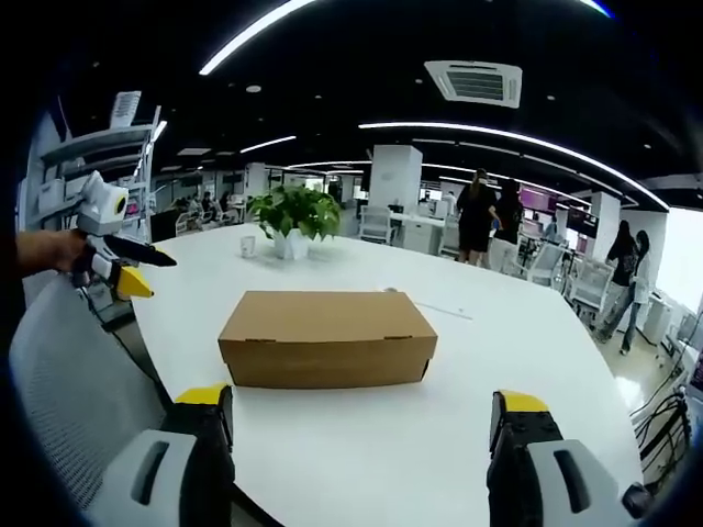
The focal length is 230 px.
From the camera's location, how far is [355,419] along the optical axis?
0.867 ft

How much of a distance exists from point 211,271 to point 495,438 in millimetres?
890

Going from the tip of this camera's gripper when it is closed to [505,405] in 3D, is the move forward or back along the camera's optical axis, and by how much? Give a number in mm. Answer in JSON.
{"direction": "back", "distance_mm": 51}

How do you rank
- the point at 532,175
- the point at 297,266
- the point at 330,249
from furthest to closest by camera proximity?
the point at 532,175 → the point at 330,249 → the point at 297,266

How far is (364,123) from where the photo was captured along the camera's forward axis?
3.732 meters

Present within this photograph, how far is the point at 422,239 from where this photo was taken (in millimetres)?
3218

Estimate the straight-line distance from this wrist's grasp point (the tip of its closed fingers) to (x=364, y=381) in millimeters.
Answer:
209

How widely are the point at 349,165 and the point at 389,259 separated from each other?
5.366 m

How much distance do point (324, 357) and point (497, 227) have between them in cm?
286.7

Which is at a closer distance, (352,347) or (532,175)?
(352,347)

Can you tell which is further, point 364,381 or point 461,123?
point 461,123

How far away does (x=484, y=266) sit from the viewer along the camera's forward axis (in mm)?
2724

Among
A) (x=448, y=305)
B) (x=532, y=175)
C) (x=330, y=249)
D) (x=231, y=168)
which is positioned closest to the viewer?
(x=448, y=305)

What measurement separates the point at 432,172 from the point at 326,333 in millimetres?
6496

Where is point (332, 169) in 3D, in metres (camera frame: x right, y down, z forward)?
(-0.761, -2.963, 5.541)

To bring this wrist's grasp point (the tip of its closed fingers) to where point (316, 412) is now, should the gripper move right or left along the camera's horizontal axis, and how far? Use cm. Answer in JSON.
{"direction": "left", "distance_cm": 7.0}

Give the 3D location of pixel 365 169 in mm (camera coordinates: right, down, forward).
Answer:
(99, -2918, 5491)

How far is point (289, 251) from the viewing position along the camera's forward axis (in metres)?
0.884

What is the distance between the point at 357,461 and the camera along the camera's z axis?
0.673 feet

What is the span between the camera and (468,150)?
4.739m

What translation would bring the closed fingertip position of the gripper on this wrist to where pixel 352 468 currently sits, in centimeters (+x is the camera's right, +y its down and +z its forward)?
(-2.2, 14.9, 6.8)

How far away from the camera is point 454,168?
5373 millimetres

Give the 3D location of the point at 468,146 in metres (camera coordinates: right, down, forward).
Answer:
(2.504, -3.192, 4.343)

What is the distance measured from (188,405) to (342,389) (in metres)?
0.271

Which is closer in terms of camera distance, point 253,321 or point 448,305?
point 253,321

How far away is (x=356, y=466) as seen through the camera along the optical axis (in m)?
0.199

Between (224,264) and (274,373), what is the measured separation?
696mm
